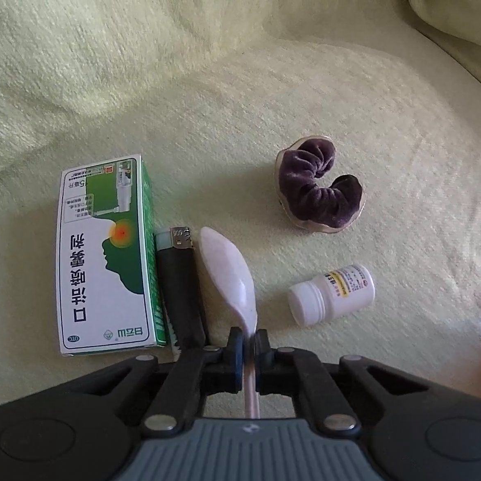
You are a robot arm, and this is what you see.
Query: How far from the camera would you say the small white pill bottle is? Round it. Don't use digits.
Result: sixteen centimetres
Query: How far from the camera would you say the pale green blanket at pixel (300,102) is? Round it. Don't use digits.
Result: twenty-three centimetres
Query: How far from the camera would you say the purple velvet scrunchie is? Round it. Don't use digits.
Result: seventeen centimetres
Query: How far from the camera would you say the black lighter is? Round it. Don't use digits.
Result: seventeen centimetres
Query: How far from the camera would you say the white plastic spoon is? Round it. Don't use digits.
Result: fifteen centimetres
